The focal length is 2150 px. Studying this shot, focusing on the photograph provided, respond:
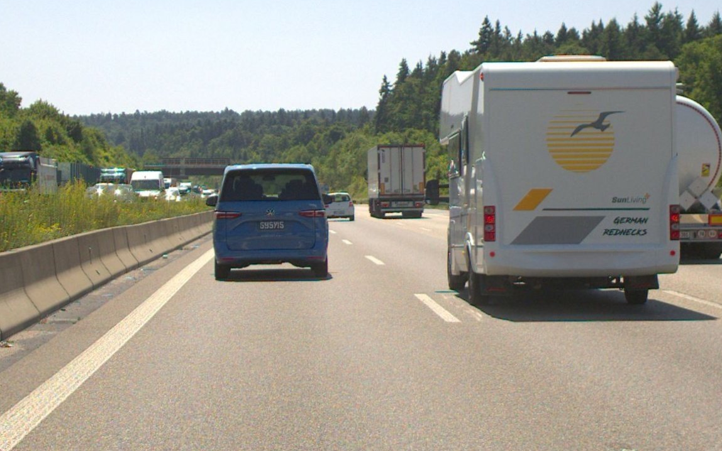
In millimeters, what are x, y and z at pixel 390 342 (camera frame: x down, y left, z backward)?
(1089, -280, -20236)

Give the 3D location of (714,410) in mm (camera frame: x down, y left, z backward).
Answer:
(1212, -2322, -14261)

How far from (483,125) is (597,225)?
14.4 ft

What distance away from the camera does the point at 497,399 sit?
15042mm

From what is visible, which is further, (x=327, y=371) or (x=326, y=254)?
(x=326, y=254)

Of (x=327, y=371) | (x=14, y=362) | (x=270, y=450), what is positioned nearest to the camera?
(x=270, y=450)

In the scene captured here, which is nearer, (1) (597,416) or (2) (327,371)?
(1) (597,416)

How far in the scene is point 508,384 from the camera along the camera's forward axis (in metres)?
16.2

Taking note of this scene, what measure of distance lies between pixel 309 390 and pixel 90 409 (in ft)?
6.20

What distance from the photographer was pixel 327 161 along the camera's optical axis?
110 feet

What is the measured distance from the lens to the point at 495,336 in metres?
21.0

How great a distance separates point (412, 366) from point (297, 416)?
12.3 feet

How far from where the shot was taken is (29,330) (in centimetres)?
2235

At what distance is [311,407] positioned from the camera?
47.7 ft

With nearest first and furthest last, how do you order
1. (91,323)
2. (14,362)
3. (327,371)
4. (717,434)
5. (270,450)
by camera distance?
1. (270,450)
2. (717,434)
3. (327,371)
4. (14,362)
5. (91,323)

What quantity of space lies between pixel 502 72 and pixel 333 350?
22.9ft

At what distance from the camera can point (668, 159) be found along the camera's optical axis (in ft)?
78.5

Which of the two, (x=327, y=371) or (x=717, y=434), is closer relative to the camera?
(x=717, y=434)

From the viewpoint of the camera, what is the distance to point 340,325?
74.4ft

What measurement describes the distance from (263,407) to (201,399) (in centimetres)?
71

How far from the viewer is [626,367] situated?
57.6 feet

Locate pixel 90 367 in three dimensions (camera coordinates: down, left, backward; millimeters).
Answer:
(1167, 2222, -17700)

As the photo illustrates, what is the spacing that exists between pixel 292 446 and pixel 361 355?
6453mm
